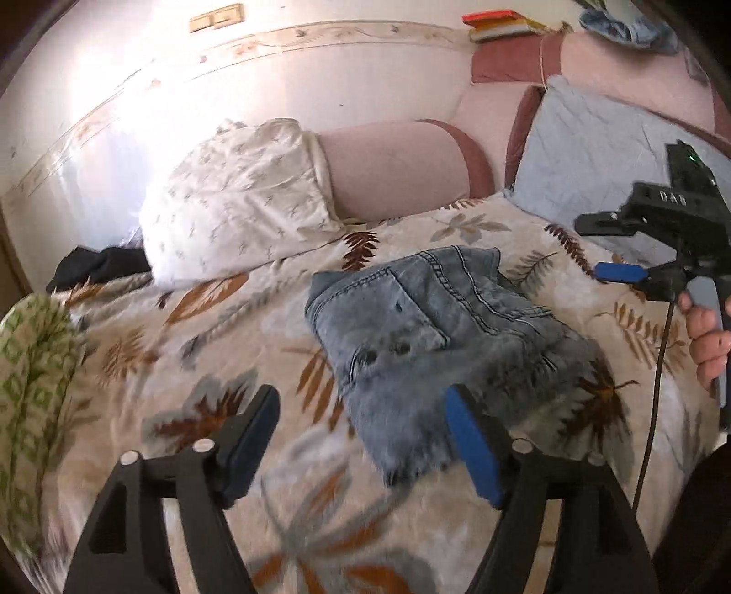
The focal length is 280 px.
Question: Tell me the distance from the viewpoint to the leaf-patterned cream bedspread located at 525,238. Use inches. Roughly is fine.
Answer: 17 inches

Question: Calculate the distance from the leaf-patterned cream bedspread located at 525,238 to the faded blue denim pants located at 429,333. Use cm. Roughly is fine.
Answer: 37 centimetres

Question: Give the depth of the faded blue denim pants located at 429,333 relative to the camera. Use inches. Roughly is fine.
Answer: 8 inches

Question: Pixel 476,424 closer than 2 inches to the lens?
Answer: No

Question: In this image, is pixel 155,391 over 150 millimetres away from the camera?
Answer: Yes

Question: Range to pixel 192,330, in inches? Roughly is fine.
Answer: 13 inches

